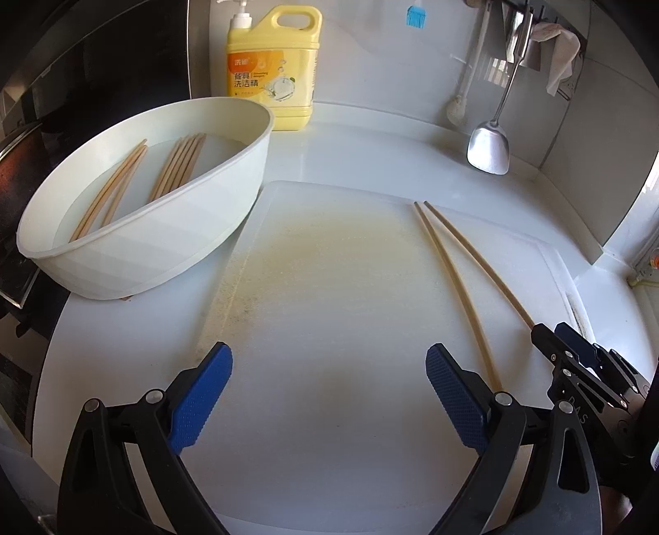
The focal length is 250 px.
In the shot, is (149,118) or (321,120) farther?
(321,120)

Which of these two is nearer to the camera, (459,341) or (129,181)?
(459,341)

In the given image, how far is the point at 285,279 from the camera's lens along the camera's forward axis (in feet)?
0.549

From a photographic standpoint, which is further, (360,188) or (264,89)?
(264,89)

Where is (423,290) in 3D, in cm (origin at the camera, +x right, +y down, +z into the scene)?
(6.8, 1.1, 17.5)

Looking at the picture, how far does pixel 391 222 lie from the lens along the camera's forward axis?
219 millimetres

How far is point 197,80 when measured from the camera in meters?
0.288

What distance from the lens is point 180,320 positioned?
0.147m

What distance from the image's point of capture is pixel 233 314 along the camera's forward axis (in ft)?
0.484

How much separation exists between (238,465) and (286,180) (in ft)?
0.800

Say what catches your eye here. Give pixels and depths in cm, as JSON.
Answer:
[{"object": "white oval basin", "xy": [164, 247], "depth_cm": 13.1}]

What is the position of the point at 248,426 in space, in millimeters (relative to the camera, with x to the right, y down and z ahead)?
(-42, 78, 109)

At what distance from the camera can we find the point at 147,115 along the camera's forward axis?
0.228 meters

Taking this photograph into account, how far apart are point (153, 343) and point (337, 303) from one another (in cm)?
12.8

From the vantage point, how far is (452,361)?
3.52 inches

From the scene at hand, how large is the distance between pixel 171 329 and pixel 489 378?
21.6 centimetres

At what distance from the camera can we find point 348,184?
263 mm

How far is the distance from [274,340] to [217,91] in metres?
0.474
